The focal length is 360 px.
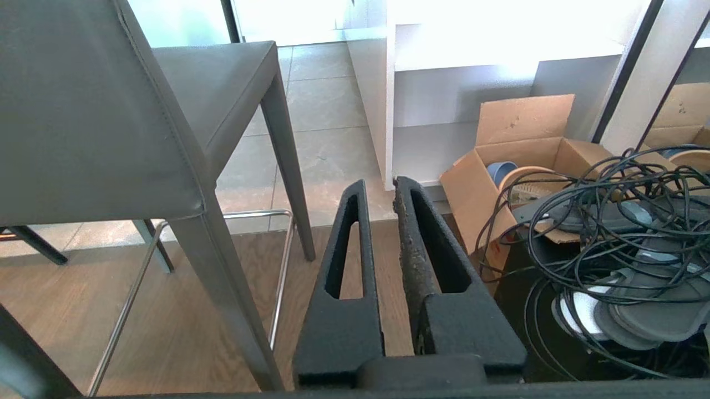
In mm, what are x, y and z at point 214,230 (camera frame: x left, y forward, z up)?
(136, 340, -27)

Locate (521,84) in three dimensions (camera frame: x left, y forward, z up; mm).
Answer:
(-546, 1168, 390)

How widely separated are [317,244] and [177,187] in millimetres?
721

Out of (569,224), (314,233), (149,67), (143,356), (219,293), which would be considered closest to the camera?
(149,67)

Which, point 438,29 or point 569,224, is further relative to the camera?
point 438,29

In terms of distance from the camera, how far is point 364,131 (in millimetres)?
1465

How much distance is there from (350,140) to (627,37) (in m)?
0.900

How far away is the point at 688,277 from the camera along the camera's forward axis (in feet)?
1.548

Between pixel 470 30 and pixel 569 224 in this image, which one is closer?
pixel 569 224

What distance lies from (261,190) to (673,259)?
3.439 feet

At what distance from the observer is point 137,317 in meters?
0.846

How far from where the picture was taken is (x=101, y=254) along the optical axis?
1.009 metres

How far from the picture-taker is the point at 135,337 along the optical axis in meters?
0.809

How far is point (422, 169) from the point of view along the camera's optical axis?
1029mm

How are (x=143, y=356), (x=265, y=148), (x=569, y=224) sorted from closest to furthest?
(x=569, y=224) < (x=143, y=356) < (x=265, y=148)

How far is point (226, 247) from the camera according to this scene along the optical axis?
36.6cm

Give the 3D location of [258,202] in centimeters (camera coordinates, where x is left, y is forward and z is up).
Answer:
(31.5, 114.9, 0.0)

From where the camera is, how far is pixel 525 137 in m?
0.915

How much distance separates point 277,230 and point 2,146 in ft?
2.620

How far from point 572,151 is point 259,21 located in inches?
82.38

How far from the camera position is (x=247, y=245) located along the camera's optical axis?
3.308 feet

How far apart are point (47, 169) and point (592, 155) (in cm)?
101.8

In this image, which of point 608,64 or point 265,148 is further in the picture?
point 265,148
